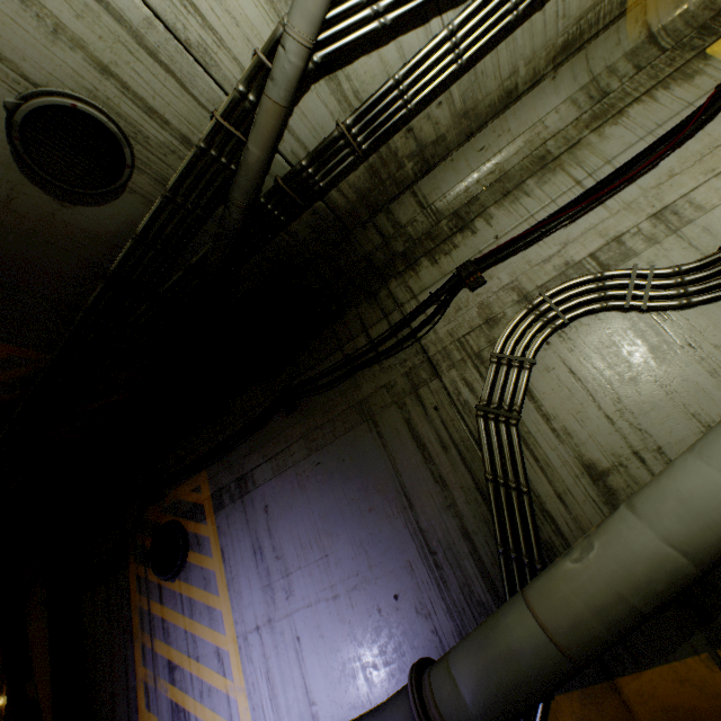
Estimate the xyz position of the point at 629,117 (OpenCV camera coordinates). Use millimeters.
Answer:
(2984, -2696, 4004)

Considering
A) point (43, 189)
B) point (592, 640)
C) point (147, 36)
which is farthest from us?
point (43, 189)

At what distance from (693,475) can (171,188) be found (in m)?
4.63

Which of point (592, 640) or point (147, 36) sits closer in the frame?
point (592, 640)

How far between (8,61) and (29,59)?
13 centimetres

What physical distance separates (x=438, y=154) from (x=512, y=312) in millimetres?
2170

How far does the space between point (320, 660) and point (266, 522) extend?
1.67 m

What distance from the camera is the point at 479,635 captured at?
97.3 inches

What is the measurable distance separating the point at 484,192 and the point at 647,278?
2.15m

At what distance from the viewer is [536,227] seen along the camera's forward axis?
407 cm

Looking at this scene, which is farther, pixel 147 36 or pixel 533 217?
pixel 533 217

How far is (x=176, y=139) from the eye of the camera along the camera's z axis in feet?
10.7

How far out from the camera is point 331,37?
9.76ft

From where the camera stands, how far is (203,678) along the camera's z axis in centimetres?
471

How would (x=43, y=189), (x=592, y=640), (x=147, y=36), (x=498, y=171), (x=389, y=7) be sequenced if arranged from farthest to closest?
(x=498, y=171) > (x=43, y=189) > (x=389, y=7) > (x=147, y=36) > (x=592, y=640)

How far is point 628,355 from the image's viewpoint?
342 cm

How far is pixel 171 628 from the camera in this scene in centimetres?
519

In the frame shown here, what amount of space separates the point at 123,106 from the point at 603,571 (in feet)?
15.9

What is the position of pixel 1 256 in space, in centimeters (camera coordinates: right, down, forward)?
(-350, -102, 352)

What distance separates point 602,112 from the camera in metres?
4.17

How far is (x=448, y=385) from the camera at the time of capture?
418 centimetres

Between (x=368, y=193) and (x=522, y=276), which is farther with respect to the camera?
(x=368, y=193)

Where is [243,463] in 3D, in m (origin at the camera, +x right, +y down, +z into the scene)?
(-1.74, 1.53, 5.37)
